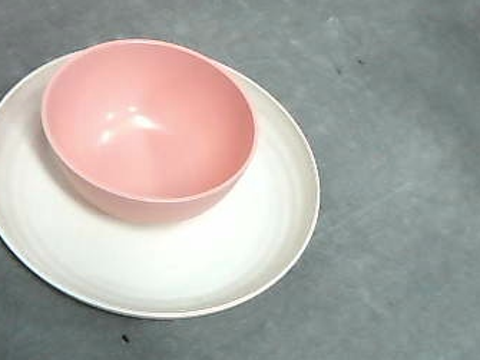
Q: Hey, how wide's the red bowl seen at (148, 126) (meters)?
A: Approximately 0.119 m
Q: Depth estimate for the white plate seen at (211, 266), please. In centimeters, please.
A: Approximately 39.6 cm
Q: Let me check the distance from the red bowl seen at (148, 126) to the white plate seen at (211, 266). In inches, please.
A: Approximately 4.2 in
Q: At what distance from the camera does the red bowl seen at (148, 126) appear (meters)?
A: Approximately 0.429 m
